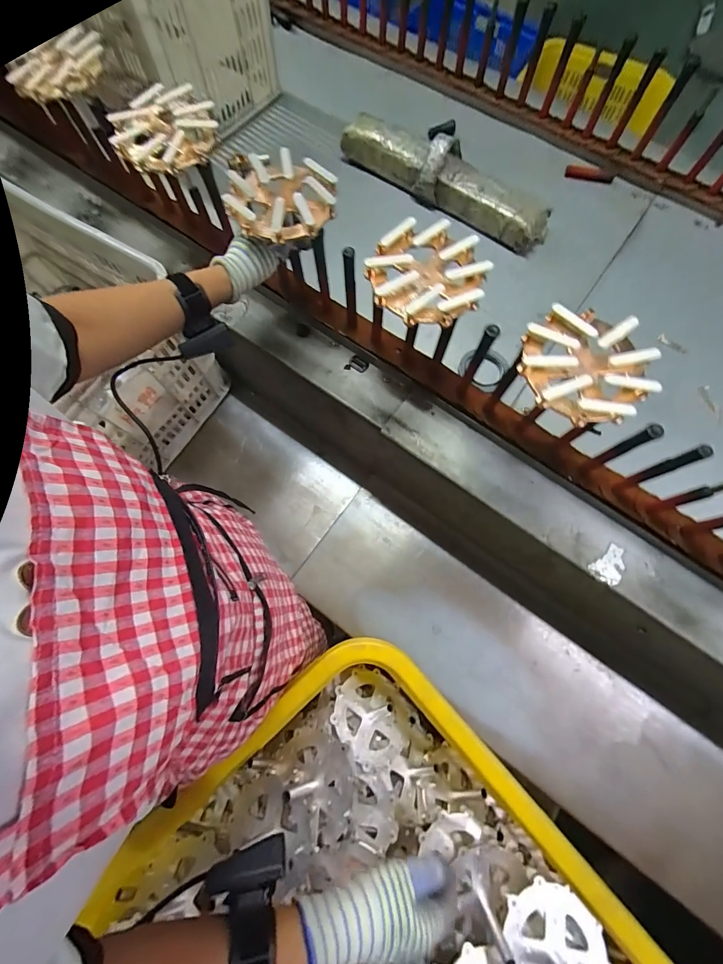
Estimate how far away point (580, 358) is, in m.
0.377
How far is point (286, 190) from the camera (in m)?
0.465
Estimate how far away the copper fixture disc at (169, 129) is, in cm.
52.4
